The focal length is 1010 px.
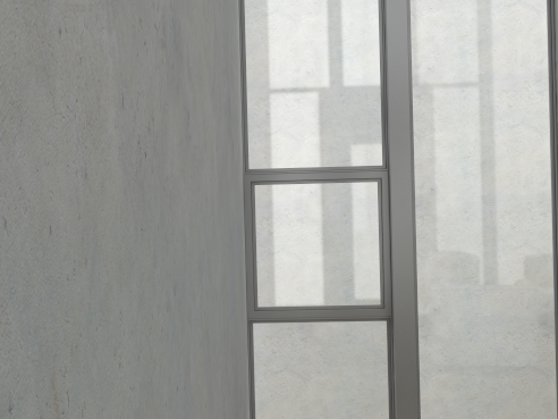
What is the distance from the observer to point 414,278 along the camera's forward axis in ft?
18.4

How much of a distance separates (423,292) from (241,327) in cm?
121

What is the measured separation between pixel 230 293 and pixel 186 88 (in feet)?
5.72

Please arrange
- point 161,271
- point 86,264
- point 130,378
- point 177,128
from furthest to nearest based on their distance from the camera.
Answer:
point 177,128, point 161,271, point 130,378, point 86,264

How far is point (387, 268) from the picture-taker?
558 cm

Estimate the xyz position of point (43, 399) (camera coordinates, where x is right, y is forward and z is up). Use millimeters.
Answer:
(-244, 1033, -196)

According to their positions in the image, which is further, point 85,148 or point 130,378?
point 130,378

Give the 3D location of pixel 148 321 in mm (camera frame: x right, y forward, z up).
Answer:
(-234, 1790, -200)

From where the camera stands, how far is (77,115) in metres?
1.23

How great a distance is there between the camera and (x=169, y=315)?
2105 millimetres

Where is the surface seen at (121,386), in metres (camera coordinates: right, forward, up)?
(-0.24, 1.50, -0.27)

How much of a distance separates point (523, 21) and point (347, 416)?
2.38 m

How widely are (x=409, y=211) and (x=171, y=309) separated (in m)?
3.47

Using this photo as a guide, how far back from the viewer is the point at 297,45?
5586 millimetres

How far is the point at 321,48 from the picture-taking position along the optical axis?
558 cm

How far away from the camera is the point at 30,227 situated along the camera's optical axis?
99 cm

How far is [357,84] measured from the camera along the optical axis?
559 centimetres

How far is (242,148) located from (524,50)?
64.4 inches

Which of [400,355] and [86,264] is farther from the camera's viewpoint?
[400,355]

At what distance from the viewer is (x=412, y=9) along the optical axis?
5572 millimetres

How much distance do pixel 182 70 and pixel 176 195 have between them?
36cm

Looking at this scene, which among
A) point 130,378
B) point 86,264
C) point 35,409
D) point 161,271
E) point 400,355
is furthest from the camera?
point 400,355

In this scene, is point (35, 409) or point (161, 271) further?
point (161, 271)
